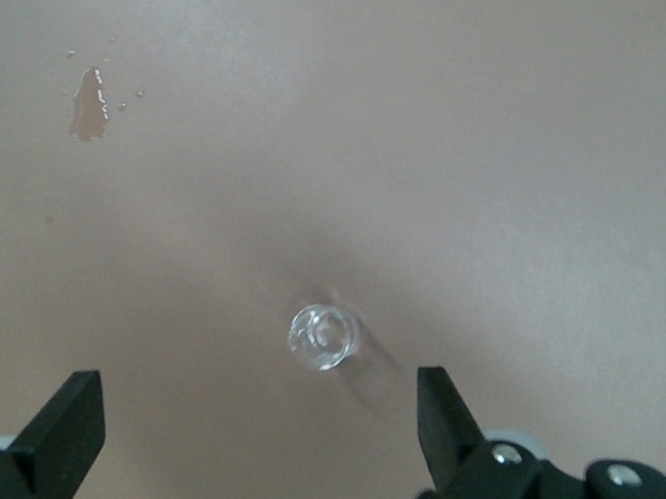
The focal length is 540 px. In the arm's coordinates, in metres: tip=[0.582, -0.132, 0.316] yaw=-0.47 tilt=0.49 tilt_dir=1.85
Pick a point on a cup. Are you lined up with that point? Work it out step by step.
Cup: pixel (325, 337)
Going straight down, the gripper lands at: (410, 330)
Offset right in the picture ~ -0.077 m
Offset up in the picture ~ -0.005 m
Picture right, in the arm's axes = (cos(yaw), sin(yaw)) = (cos(-0.47), sin(-0.47)) = (0.892, -0.453)
Picture up, in the arm's axes = (-sin(yaw), cos(yaw)) = (0.453, 0.892)
Move = offset right * picture right + offset up * picture up = -0.077 * (0.892, -0.453) + (-0.005) * (0.453, 0.892) = (-0.071, 0.030) m
Goal = tip + move = (0.582, -0.132) + (-0.071, 0.030) = (0.511, -0.102) m
Length of the move = sqrt((-0.071)**2 + 0.030**2) = 0.077 m
Lined up (within 0.02 m)? 0.077 >= 0.02, so no
